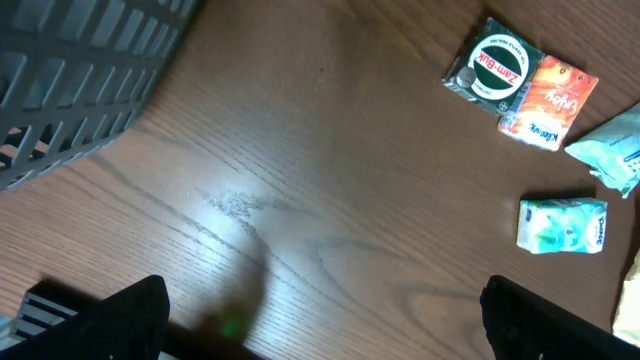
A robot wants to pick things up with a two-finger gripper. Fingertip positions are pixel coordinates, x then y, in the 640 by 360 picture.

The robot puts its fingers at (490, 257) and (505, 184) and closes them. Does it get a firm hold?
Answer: No

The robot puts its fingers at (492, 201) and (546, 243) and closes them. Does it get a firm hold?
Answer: No

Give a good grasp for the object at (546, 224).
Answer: [[542, 255], [548, 186]]

